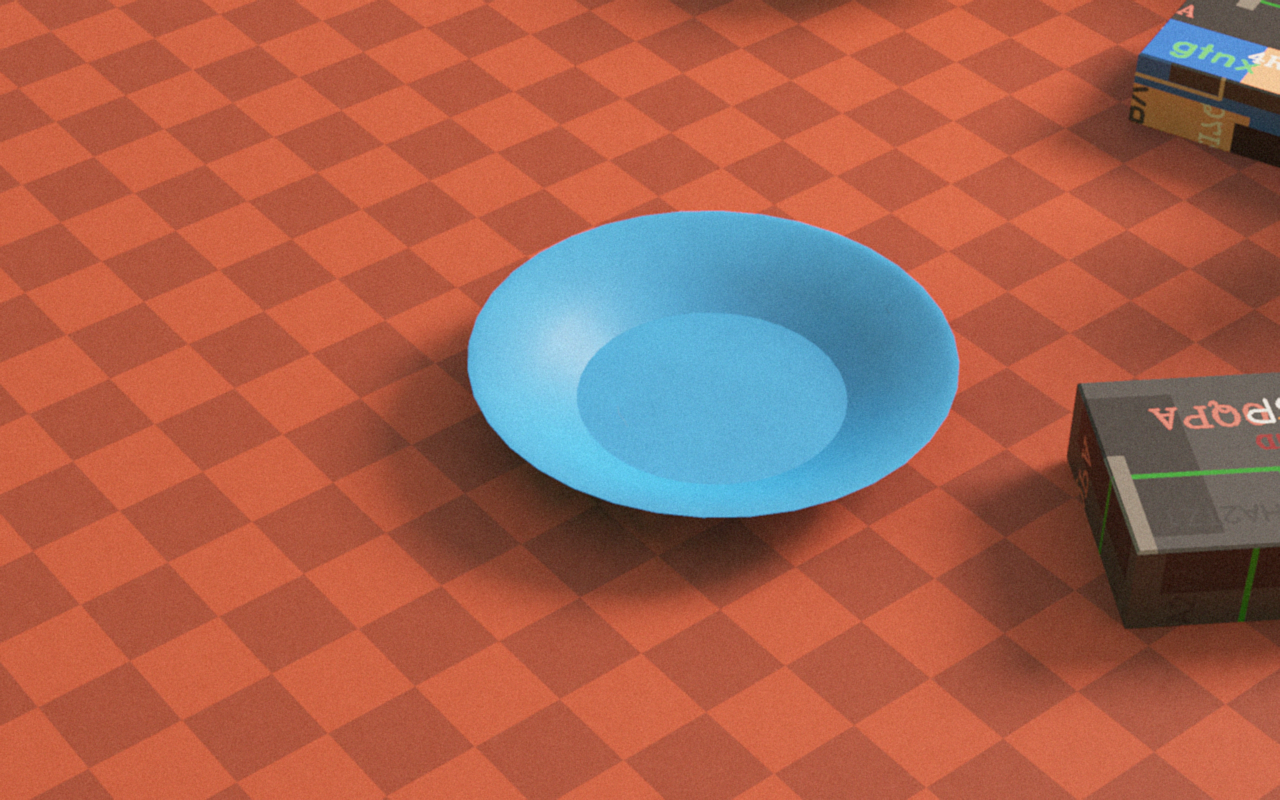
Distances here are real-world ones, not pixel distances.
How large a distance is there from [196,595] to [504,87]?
0.273 metres

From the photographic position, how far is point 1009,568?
2.348 feet

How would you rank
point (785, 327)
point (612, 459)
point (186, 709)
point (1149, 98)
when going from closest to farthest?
point (186, 709)
point (612, 459)
point (785, 327)
point (1149, 98)

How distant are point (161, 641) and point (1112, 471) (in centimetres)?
26.7

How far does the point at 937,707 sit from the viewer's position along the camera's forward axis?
2.211 ft

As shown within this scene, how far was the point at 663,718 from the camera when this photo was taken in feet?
2.200

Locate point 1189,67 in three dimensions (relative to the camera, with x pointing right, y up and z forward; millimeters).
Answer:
(189, 114, 868)

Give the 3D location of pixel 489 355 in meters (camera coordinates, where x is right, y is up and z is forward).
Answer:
(-0.045, 0.013, 0.760)

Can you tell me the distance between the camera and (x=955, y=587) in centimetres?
71.0

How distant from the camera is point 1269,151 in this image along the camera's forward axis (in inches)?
34.19

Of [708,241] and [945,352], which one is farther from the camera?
[708,241]

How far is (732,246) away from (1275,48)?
0.708ft

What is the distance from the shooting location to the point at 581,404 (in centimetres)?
76.5

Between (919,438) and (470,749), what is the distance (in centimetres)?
16.3

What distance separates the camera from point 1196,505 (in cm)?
69.2

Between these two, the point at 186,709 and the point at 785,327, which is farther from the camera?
the point at 785,327

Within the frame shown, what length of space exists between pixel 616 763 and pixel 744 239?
0.214 metres

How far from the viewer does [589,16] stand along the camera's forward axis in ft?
3.107

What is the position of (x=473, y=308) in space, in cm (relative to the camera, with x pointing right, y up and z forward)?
(-5.3, 2.9, 80.8)

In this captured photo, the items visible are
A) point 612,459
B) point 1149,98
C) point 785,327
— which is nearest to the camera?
point 612,459

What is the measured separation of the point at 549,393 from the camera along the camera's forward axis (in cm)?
76.2

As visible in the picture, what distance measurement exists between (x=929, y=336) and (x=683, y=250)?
8.9cm

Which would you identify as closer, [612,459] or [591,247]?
[612,459]
